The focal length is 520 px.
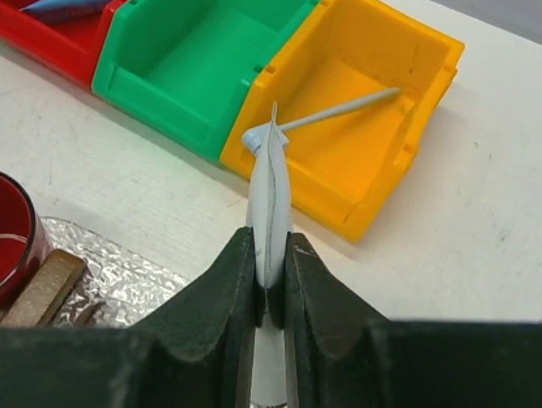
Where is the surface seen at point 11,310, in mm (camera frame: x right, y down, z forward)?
(-134, 55, 268)

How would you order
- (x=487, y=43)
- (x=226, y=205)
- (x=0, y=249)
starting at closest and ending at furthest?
(x=0, y=249) < (x=226, y=205) < (x=487, y=43)

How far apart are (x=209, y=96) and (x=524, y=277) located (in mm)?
300

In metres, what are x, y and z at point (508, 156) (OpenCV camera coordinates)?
(0.215, -0.043, 0.459)

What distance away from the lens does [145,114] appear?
1.309 ft

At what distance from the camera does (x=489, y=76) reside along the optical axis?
0.503m

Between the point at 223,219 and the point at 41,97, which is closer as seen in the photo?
the point at 223,219

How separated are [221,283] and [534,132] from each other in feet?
1.514

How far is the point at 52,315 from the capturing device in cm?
27.4

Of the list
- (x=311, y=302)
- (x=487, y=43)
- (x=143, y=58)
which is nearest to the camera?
(x=311, y=302)

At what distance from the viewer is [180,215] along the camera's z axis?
396 millimetres

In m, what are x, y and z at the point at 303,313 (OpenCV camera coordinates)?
(0.006, 0.019, 0.089)

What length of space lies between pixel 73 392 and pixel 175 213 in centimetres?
36.9

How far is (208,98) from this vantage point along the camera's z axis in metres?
0.447

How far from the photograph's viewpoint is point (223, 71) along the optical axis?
18.27 inches

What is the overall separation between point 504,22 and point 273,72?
35.0 centimetres

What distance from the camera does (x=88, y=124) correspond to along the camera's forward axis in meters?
0.425

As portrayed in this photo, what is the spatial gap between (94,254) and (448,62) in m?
0.303

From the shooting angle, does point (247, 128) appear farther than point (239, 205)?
No

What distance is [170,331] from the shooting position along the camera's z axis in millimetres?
78

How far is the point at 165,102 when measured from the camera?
0.391m

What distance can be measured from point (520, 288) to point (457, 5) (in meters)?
0.342

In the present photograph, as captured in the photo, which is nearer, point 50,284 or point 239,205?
point 50,284
